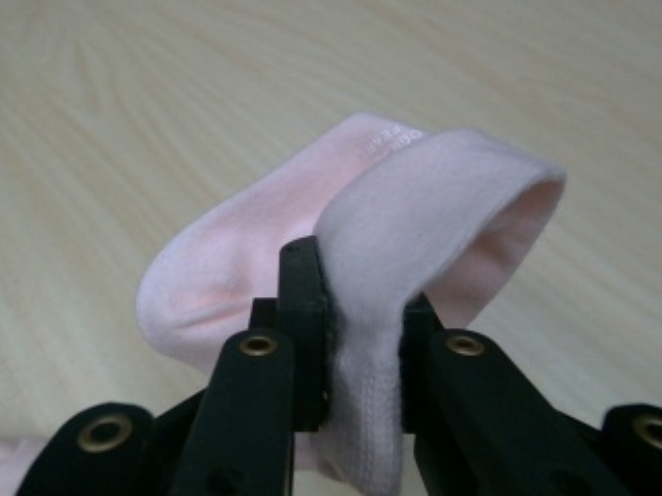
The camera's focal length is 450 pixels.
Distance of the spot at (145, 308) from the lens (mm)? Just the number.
106
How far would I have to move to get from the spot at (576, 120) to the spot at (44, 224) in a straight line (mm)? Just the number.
290
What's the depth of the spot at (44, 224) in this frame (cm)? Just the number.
22.8
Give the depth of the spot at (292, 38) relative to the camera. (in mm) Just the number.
286
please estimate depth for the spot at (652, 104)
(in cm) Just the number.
25.5
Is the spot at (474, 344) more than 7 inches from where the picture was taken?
no
